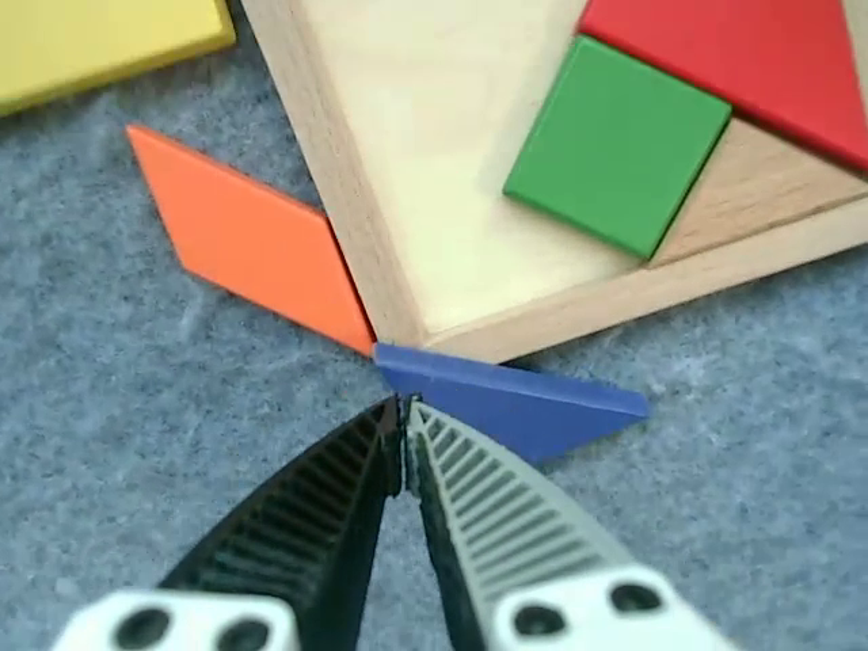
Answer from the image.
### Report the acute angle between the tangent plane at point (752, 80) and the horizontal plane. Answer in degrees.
0°

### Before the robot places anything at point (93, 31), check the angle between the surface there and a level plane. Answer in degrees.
1°

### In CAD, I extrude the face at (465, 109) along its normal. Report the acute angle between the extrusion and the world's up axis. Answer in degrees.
0°

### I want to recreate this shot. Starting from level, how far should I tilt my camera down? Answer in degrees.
76°

